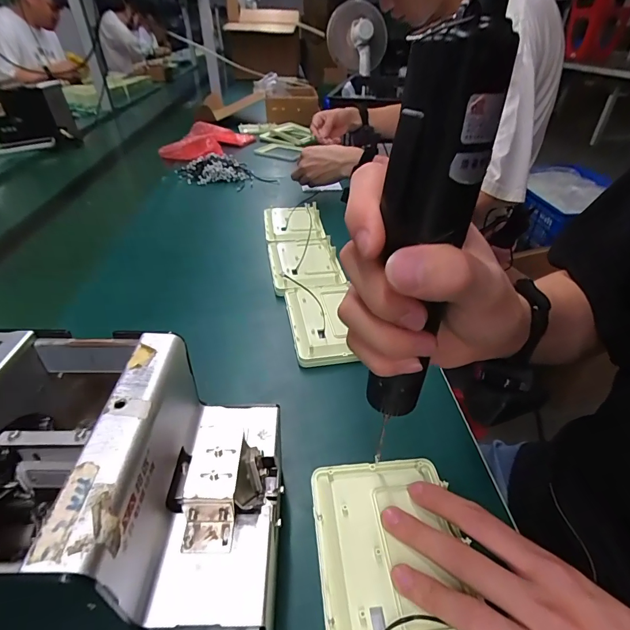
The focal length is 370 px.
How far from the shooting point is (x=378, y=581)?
0.232m

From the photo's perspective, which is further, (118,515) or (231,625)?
(231,625)

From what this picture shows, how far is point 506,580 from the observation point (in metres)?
0.215

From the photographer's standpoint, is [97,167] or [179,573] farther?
[97,167]

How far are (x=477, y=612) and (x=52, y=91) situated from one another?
1561 mm

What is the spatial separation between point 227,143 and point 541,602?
1.151m

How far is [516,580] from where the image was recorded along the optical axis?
214mm

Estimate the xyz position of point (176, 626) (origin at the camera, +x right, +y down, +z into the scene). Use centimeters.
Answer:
(-6.1, 13.7, 16.5)

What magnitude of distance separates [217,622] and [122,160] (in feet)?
3.953

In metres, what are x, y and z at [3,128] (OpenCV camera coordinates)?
(-0.885, -0.531, 1.064)

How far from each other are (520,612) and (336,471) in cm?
13.9

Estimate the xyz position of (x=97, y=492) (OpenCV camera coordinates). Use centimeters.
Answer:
(-8.4, 6.9, 14.5)

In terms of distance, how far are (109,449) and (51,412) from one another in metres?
0.118

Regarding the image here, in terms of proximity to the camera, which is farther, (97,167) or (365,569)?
(97,167)

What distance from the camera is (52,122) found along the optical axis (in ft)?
3.646

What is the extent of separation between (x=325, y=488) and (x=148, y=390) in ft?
0.535

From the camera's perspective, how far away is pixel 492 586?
0.215 meters

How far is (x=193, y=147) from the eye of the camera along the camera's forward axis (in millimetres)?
981

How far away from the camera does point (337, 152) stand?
0.677m

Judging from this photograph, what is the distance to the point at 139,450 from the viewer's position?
16.5 centimetres

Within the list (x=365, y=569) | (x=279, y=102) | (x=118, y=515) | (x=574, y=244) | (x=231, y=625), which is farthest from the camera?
(x=279, y=102)

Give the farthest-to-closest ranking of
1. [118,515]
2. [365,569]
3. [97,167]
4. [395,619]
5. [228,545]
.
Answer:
[97,167] > [365,569] > [395,619] > [228,545] > [118,515]

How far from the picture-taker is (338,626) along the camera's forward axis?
0.720 feet
